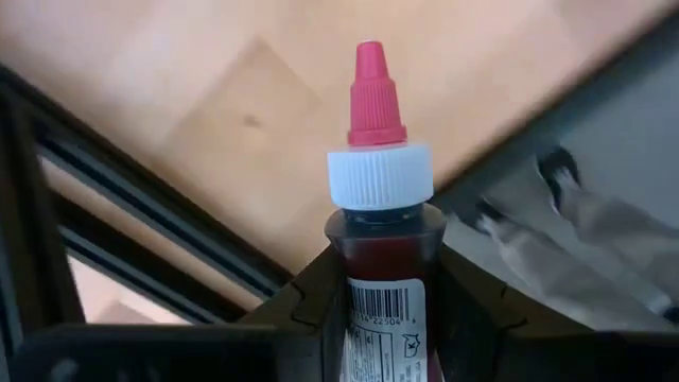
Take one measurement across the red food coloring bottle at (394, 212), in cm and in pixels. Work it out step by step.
Physical size ≈ 2.6 cm
Endpoints: (339, 211), (442, 213)
Size in the image = √((442 - 339)² + (213 - 211)²) = 103 px
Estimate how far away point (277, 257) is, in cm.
25.2
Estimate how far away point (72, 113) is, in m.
0.193
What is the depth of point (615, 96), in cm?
20.4
